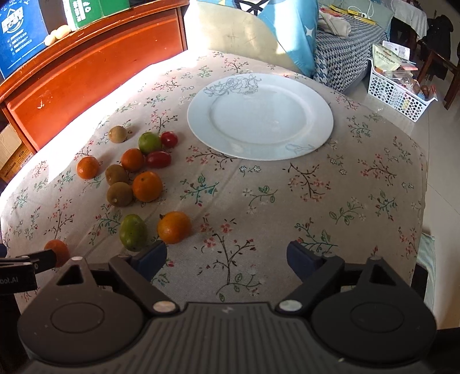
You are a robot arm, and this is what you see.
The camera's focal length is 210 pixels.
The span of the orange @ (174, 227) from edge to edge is 1.2 inches.
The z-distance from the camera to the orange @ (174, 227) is 6.9 inches.
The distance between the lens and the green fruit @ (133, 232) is 6.9 inches.
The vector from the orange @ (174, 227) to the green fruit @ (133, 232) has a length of 1.6 inches.
